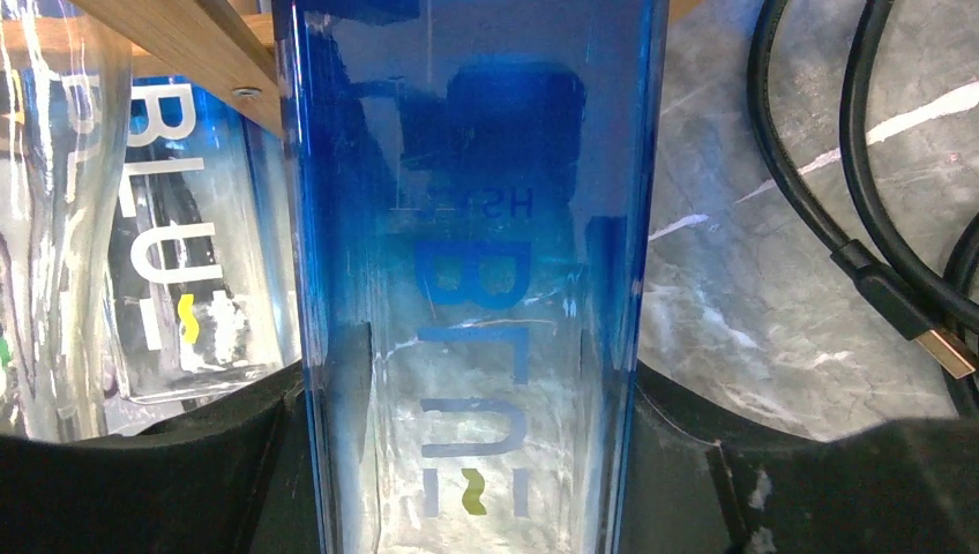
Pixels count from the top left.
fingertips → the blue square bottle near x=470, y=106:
9 cm.
